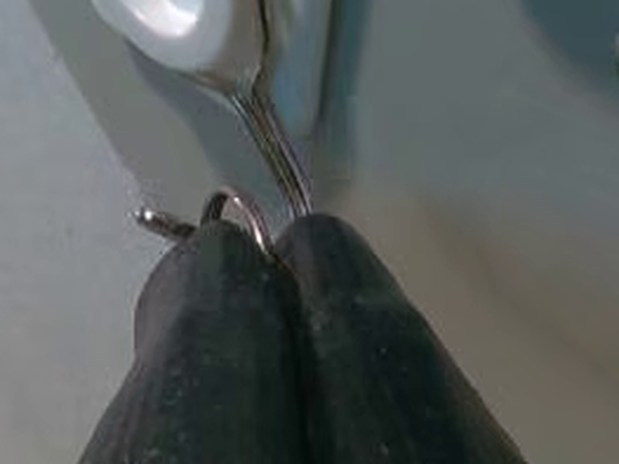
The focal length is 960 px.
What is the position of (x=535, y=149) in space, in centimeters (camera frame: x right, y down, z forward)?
(2.1, -0.8, 9.1)

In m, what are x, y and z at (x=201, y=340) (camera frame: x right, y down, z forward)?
(-0.008, 0.008, 0.072)

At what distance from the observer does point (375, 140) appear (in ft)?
0.353

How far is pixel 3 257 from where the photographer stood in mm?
236

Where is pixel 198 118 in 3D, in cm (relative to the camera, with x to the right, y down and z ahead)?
(-1.6, -1.6, 13.0)

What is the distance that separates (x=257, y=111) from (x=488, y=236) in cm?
3.0

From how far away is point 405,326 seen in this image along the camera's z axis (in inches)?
2.97

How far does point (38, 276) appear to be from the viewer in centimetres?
22.3

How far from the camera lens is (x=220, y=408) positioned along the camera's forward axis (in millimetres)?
66

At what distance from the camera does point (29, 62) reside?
171mm

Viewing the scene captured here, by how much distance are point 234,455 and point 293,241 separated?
0.031 m

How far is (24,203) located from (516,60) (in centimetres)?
14.6

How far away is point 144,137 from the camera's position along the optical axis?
150 millimetres

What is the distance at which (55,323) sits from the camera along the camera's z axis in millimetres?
231

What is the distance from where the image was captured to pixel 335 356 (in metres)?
0.073
